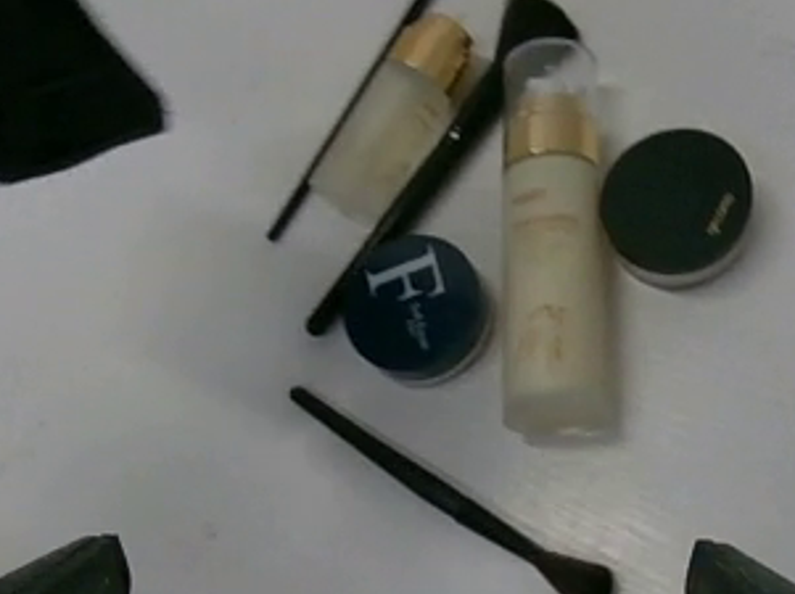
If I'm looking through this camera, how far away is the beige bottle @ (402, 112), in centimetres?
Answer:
47.4 cm
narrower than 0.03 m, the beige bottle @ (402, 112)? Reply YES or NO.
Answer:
NO
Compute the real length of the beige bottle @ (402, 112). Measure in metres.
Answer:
0.100 m
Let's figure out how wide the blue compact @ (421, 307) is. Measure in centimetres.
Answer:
6.7 cm
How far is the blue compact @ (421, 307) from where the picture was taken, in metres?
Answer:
0.450 m
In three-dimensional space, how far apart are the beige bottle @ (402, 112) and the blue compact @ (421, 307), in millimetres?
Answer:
96 mm
